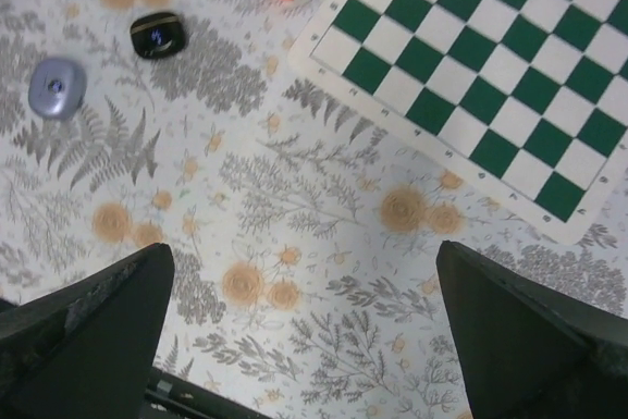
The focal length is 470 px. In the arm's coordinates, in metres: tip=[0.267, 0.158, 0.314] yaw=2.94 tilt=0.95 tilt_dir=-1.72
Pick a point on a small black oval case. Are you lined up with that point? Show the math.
Small black oval case: pixel (157, 32)
Spot straight below the gripper: (328, 236)
Offset right in the picture: about -0.166 m
Offset up in the picture: about 0.199 m
Picture right, in the arm's axes = (cos(yaw), sin(yaw)) = (cos(2.94), sin(2.94)) = (-0.980, 0.200)
Picture up, in the arm's axes = (-sin(yaw), cos(yaw)) = (-0.200, -0.980)
Move = offset right * picture right + offset up * picture up = -0.166 * (-0.980, 0.200) + 0.199 * (-0.200, -0.980) = (0.123, -0.228) m
Target = tip + move = (0.267, 0.158) + (0.123, -0.228) = (0.390, -0.070) m
Length of the move = sqrt(0.123^2 + (-0.228)^2) = 0.259 m
Lined up (within 0.02 m)? 0.259 >= 0.02, so no
